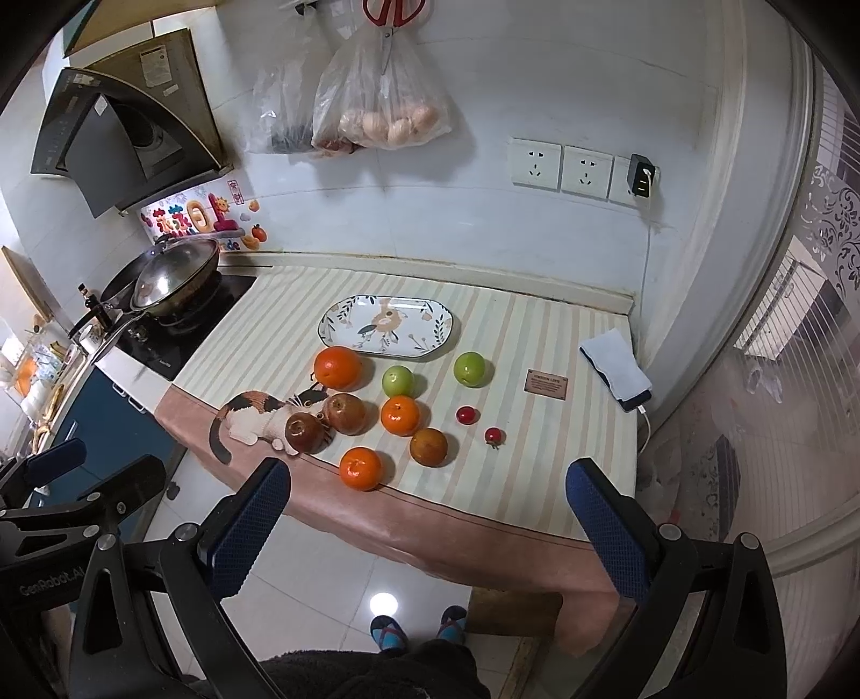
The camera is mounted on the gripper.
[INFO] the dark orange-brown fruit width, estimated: 5.5 centimeters.
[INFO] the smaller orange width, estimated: 6.5 centimeters.
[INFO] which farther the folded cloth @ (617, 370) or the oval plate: The oval plate.
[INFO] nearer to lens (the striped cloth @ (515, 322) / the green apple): The green apple.
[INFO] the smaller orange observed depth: 49.2 centimeters.
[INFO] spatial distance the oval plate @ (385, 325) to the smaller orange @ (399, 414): 24.0 centimeters.
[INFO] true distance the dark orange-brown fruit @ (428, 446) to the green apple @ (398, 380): 12.4 centimeters.
